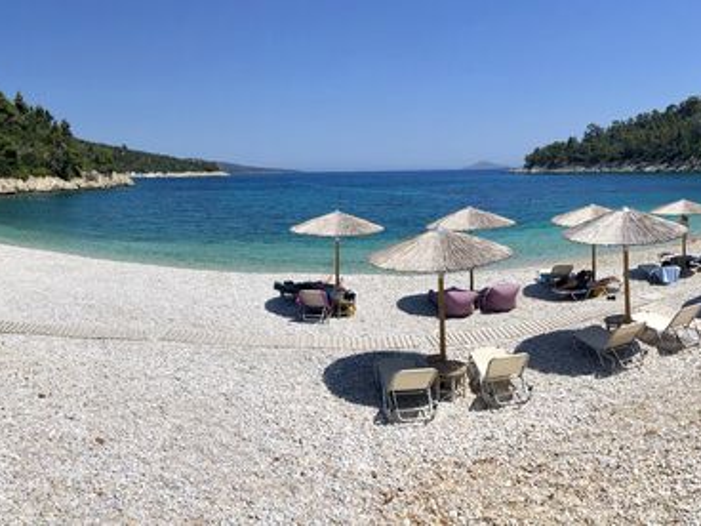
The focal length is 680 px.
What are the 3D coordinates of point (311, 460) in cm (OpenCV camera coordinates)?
(-41, 218, 755)

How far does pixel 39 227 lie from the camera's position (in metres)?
44.3

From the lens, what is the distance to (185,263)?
26.0 m

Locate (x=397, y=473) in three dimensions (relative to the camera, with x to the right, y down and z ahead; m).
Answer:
(0.52, 2.26, 7.24)

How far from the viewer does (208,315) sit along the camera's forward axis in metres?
14.5

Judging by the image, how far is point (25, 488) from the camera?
6.93 meters

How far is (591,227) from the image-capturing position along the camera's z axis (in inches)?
439

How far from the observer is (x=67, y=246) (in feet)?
108

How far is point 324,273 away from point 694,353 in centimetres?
1322

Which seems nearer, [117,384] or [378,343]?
[117,384]

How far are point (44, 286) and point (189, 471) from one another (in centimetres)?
1199

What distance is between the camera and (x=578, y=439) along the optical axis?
767cm

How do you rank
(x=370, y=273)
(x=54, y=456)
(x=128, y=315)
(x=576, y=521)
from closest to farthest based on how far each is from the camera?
(x=576, y=521)
(x=54, y=456)
(x=128, y=315)
(x=370, y=273)

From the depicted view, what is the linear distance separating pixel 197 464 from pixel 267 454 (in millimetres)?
755

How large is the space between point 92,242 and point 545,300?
26.4 metres

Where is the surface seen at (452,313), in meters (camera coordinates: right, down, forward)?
(2.10, 1.03, 13.64)

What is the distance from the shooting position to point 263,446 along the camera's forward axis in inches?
310

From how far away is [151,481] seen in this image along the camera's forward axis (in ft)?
23.3

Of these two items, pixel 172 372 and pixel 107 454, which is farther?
pixel 172 372

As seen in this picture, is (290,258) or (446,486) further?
(290,258)

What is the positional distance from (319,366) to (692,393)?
17.9ft

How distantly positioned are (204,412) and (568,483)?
15.1ft

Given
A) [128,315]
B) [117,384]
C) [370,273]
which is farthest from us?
[370,273]
